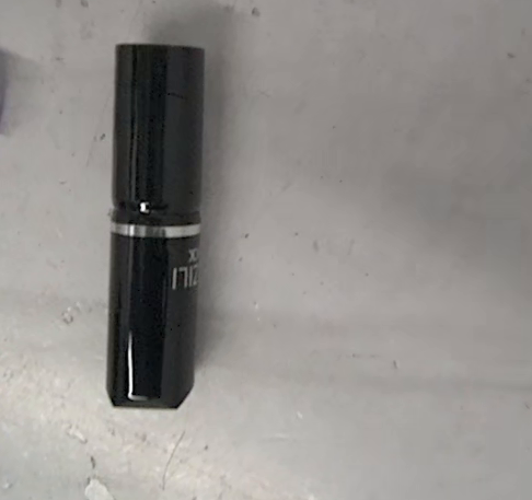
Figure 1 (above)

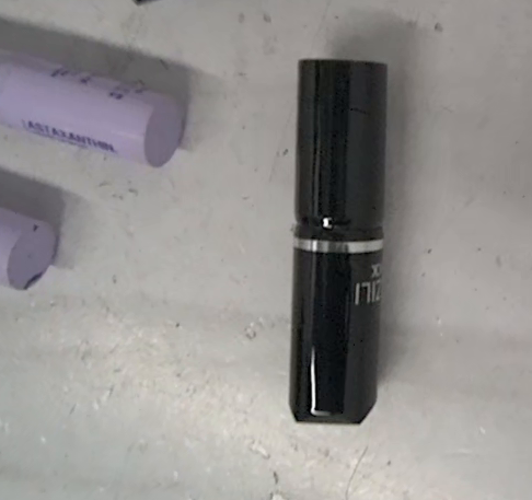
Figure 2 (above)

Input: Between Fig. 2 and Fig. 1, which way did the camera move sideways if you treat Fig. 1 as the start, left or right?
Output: left
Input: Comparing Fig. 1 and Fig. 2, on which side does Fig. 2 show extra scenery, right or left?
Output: left
